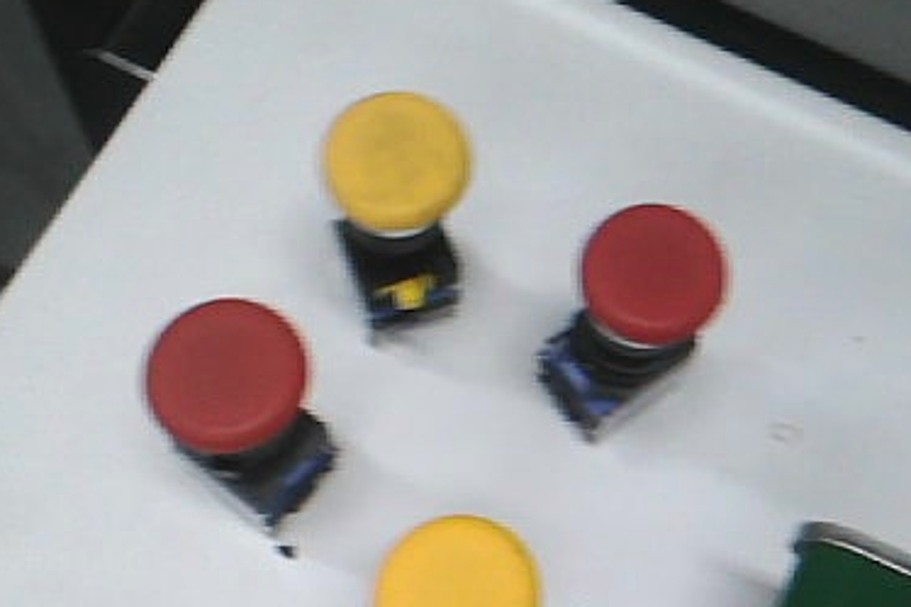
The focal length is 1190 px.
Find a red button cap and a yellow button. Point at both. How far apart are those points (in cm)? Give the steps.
Red button cap: pixel (654, 269), depth ≈ 29.6 cm
Yellow button: pixel (398, 152), depth ≈ 29.9 cm
Difference across the image ≈ 7.0 cm
Depth difference = 29.9 - 29.6 = 0.3 cm
Distance = √(difference across the image² + depth difference²) = √(7.0² + 0.3²) = 7.0 cm
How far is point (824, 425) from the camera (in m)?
0.37
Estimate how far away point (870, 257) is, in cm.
38.8
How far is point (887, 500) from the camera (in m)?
0.36
